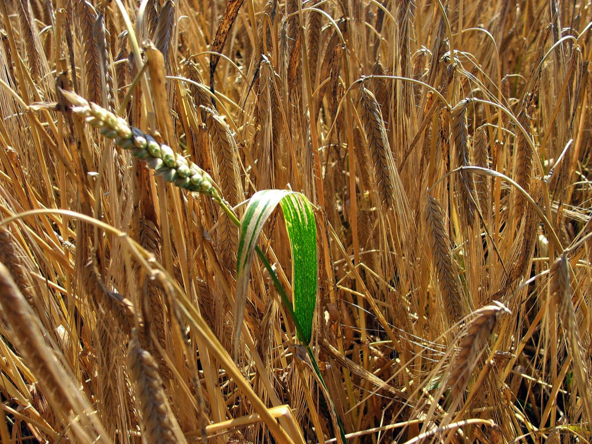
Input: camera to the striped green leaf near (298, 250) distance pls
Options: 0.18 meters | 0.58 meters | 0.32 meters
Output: 0.32 meters
